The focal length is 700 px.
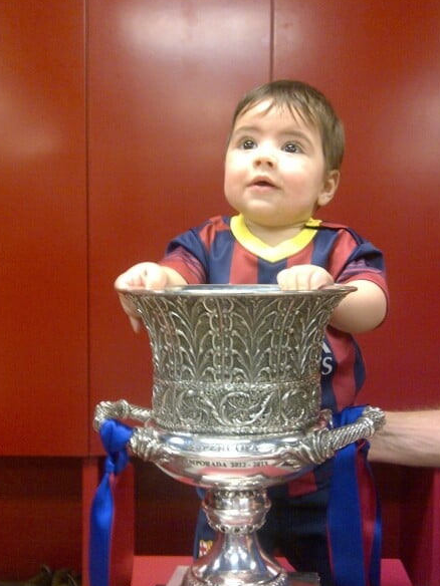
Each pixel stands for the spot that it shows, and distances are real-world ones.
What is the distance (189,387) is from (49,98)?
1249 millimetres

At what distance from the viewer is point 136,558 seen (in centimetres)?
132

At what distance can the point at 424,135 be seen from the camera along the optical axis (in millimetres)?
1744

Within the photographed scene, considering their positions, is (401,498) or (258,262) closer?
(258,262)

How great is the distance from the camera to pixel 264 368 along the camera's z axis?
0.74 m

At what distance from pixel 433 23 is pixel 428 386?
90 cm

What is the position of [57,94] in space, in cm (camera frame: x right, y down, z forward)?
(-40, -49, 178)

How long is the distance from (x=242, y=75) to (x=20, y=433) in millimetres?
1079

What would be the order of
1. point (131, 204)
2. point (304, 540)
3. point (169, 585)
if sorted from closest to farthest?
1. point (169, 585)
2. point (304, 540)
3. point (131, 204)

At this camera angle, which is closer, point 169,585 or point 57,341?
point 169,585

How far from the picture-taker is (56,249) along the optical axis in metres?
1.79

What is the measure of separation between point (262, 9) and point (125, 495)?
1.31 meters

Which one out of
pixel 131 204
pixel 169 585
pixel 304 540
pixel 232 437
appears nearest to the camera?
pixel 232 437

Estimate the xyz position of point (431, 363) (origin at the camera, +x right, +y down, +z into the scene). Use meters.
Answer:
(0.54, 0.18, 1.76)

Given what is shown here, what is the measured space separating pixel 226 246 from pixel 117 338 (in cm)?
85

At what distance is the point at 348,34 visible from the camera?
1735 millimetres

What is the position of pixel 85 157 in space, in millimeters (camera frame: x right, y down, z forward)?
(-336, -341, 1780)

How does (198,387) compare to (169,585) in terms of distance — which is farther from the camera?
(169,585)

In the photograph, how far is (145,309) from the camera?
30.0 inches

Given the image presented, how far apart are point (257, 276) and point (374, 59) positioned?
3.25ft

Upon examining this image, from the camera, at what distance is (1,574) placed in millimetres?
2136

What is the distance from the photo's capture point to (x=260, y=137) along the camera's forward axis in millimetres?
945

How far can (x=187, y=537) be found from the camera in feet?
6.83
